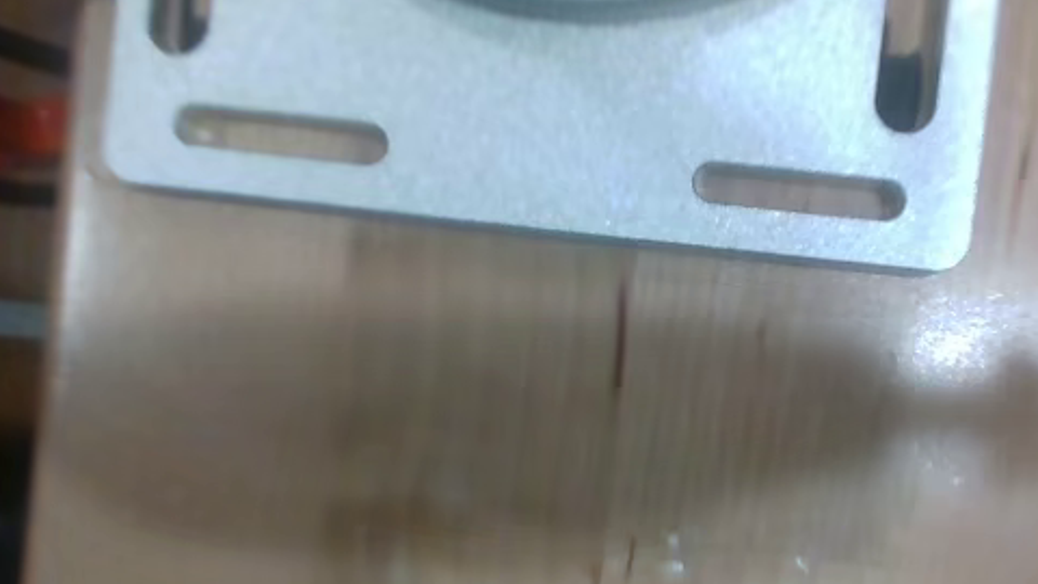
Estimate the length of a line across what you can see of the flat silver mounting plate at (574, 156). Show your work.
Physical size ~ 13.4 cm
Edge pixels: (102, 123), (985, 123)
Apparent size = 985 - 102 = 883 px
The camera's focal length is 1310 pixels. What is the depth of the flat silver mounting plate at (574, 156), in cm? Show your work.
Distance = focal length * physical size / apparent size = 1310 * 13.4 / 883 = 19.9 cm
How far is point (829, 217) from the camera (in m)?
0.204
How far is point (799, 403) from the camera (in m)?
0.211
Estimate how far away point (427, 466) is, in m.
0.212
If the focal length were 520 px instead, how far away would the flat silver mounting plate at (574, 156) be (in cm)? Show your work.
Distance = focal length * physical size / apparent size = 520 * 13.4 / 883 = 7.9 cm
